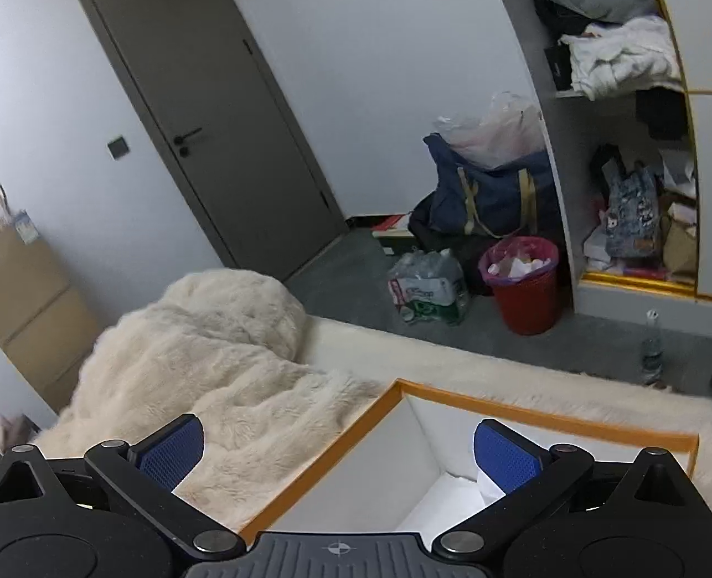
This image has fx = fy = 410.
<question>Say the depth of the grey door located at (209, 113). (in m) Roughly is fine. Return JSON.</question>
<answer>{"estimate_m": 2.0}</answer>
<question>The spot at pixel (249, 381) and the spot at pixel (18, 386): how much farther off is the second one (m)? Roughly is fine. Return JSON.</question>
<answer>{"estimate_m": 0.9}</answer>
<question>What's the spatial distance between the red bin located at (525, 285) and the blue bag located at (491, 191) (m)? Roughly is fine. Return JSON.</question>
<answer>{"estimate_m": 0.4}</answer>
